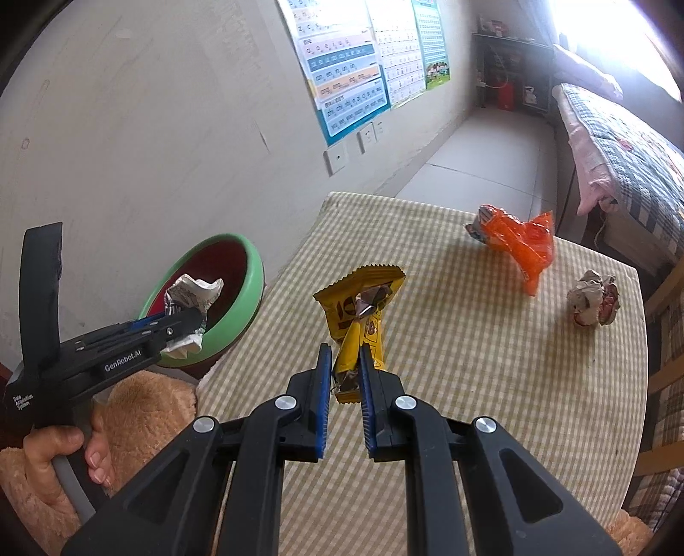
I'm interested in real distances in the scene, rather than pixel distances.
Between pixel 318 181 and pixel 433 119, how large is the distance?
0.912 meters

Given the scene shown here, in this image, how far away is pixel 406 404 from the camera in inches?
2.96

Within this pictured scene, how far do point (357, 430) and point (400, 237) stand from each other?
0.828ft

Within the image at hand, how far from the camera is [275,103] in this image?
0.515m

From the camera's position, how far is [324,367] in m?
0.100

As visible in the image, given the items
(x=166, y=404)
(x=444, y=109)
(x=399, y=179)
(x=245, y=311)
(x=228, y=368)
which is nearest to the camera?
(x=166, y=404)

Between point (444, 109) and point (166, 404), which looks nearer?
point (166, 404)

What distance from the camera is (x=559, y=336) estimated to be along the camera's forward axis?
0.708ft

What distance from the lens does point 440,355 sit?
24.8 centimetres

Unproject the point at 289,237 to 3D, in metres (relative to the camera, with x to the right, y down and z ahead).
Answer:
(-0.155, -0.153, 0.758)

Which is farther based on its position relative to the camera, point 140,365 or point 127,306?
point 127,306

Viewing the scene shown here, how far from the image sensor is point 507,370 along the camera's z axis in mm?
218

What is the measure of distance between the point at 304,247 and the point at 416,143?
106.9 centimetres

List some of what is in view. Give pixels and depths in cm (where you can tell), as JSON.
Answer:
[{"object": "crumpled paper ball", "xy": [594, 300]}, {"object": "orange wrapper", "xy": [522, 248], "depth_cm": 24.8}, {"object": "yellow snack wrapper", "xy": [364, 308], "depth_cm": 12.9}, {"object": "checked tablecloth", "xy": [470, 364], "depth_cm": 23.3}]

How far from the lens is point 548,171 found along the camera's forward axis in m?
1.012

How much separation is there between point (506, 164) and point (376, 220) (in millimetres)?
1258

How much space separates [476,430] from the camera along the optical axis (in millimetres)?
62

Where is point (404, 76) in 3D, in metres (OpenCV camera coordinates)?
(0.264, -0.900, 0.821)
